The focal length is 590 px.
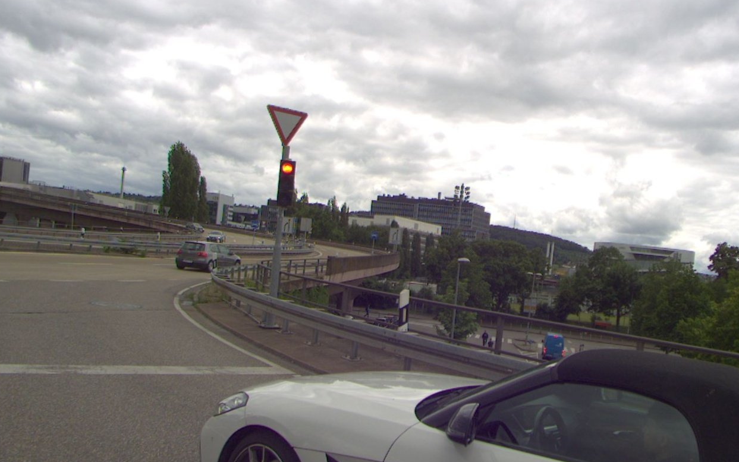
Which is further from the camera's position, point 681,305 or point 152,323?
point 681,305

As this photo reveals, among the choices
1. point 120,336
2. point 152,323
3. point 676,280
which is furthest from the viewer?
point 676,280

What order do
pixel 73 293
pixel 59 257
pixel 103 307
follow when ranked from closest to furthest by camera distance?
pixel 103 307 < pixel 73 293 < pixel 59 257

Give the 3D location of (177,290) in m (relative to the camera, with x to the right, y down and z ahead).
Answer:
(-6.19, 1.91, 20.00)

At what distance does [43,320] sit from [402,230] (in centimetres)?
5080

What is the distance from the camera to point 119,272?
991 inches

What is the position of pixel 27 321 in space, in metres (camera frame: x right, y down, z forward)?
(-5.49, 1.44, 10.17)

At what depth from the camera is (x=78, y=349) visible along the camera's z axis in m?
8.20

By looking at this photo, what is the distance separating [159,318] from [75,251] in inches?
924

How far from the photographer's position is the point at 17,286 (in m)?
15.5

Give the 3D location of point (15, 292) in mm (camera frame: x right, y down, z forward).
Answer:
(-7877, 1374, 14227)

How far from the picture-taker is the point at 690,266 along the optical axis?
163 feet

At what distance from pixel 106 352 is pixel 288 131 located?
18.9 ft

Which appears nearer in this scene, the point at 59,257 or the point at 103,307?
the point at 103,307

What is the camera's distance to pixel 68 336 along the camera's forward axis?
30.0 feet

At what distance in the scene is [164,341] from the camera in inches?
381

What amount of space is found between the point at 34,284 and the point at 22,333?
8599 millimetres

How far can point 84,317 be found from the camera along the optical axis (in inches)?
444

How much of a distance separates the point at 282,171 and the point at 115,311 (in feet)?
14.8

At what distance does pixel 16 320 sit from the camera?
10041 mm

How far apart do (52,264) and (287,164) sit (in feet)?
55.8

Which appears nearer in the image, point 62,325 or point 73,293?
point 62,325

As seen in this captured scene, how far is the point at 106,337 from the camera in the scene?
948 centimetres
